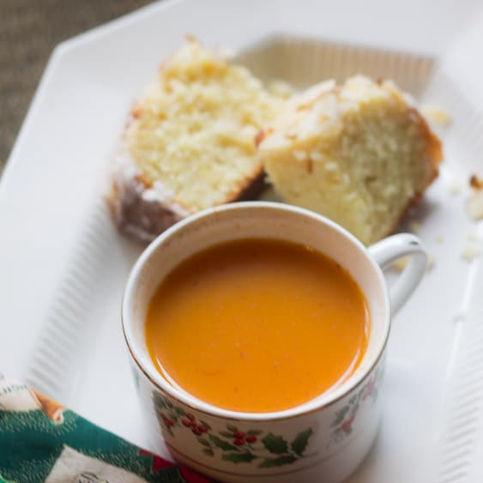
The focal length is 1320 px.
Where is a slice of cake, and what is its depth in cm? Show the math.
Pixel: (190, 142)
Edge pixels: (129, 232), (239, 67)
Apparent size = √((239 - 129)² + (232 - 67)²) = 198 px
Physical size ≈ 7.4 cm
Depth = focal length · physical size / apparent size = 1320 · 7.4 / 198 = 49.3 cm
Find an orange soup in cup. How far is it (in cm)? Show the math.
Pixel: (256, 324)
Edge pixels: (145, 329), (368, 321)
Apparent size = √((368 - 145)² + (329 - 321)²) = 223 px
Physical size ≈ 7.0 cm
Depth = focal length · physical size / apparent size = 1320 · 7.0 / 223 = 41.4 cm
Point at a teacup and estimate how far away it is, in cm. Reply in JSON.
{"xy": [302, 428], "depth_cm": 38.9}
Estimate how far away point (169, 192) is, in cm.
47.6
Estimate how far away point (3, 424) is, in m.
0.41
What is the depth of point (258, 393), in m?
0.40
